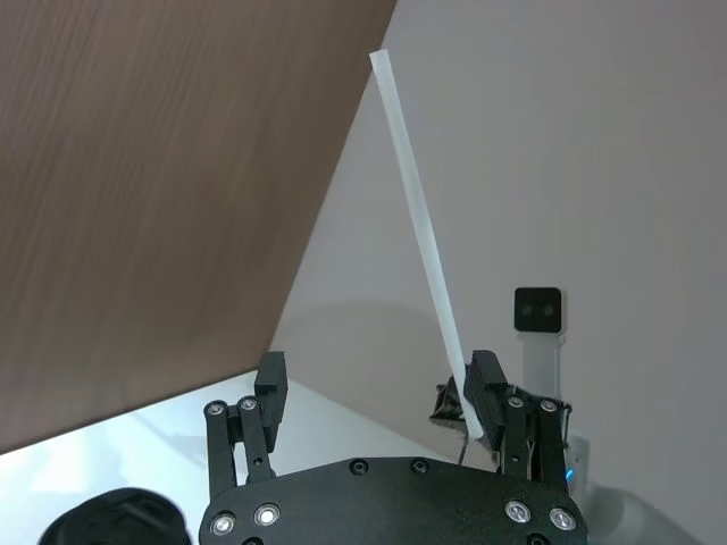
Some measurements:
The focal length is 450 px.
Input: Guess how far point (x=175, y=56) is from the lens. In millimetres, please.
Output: Around 450 mm.
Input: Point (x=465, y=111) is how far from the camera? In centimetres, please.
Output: I'd estimate 79.4 cm.
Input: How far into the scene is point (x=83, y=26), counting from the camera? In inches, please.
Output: I'd say 14.1 in.
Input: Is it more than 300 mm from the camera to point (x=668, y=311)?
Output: yep
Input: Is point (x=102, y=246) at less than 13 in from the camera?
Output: nope
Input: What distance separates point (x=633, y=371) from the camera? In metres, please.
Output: Its depth is about 0.691 m.
